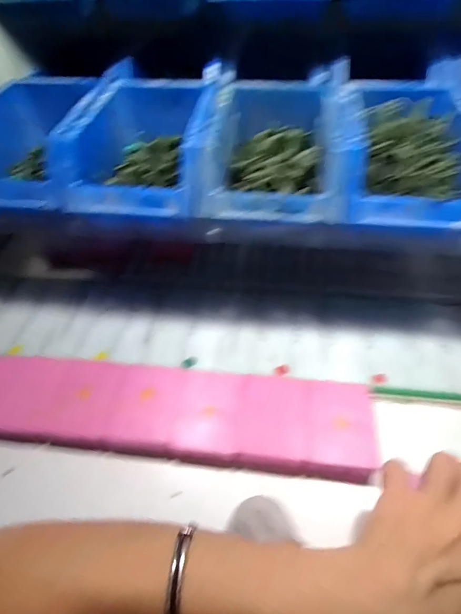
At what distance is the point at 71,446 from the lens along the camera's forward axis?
0.33 metres

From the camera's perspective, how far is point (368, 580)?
0.20 meters

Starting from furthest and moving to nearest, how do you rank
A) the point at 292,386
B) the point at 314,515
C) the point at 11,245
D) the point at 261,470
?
the point at 11,245 → the point at 292,386 → the point at 261,470 → the point at 314,515

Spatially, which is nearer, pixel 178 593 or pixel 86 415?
pixel 178 593

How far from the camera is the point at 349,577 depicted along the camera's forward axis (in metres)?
0.20

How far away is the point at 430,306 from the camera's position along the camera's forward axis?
0.42 m

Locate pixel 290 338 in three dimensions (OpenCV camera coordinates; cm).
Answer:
(6.5, 3.4, 40.3)

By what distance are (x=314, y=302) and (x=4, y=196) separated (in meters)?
0.37

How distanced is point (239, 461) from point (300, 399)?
7.9cm

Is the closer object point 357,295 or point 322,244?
point 322,244

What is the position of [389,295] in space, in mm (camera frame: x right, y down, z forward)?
(188, -14, 441)

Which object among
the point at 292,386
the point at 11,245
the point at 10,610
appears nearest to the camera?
the point at 10,610

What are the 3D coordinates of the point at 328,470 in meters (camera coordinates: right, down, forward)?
(0.081, 0.136, 0.311)

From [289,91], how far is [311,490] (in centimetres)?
38.0

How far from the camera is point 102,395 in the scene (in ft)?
1.17

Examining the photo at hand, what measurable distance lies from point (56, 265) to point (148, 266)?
14.9 centimetres

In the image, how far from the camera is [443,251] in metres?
0.35

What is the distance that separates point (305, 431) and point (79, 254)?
1.275 ft

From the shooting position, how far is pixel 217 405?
0.35 meters

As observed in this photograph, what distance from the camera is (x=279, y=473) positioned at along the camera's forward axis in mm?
315

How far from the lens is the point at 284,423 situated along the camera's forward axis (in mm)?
330

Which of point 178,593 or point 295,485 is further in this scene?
point 295,485

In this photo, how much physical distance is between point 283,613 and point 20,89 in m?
0.51
